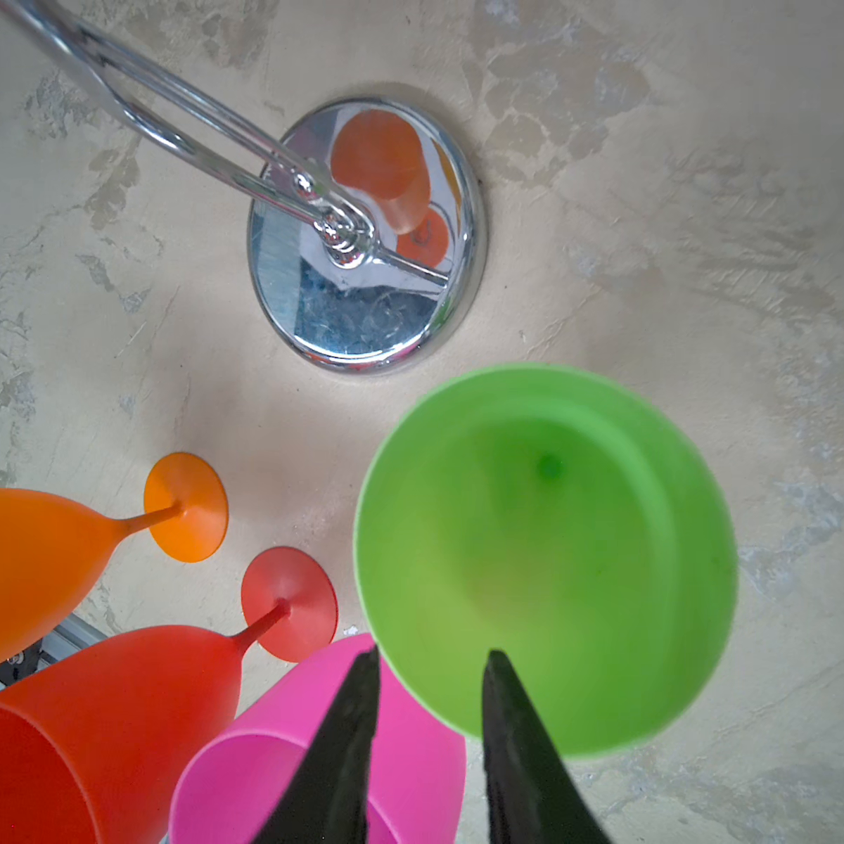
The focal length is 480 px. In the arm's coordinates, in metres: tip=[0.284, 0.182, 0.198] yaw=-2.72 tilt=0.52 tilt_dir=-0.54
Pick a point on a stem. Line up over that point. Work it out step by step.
Stem: at (276, 613)
Spot straight below the gripper: (526, 497)
Offset right in the picture ≈ -0.160 m
Offset up in the picture ≈ -0.080 m
Picture right, in the arm's axes = (cos(yaw), sin(yaw)) = (cos(-2.72), sin(-2.72)) = (-0.912, -0.409)
Picture up, in the arm's axes = (-sin(yaw), cos(yaw)) = (0.409, -0.912)
Move = offset right × picture right + offset up × picture up = -0.160 × (-0.912, -0.409) + (-0.080) × (0.409, -0.912) = (0.113, 0.138) m
Goal = tip + move = (0.284, 0.182) + (0.113, 0.138) = (0.397, 0.320) m
Length of the move = √(0.113² + 0.138²) = 0.178 m
Lined up already (within 0.02 m)? 0.178 ≥ 0.02, so no
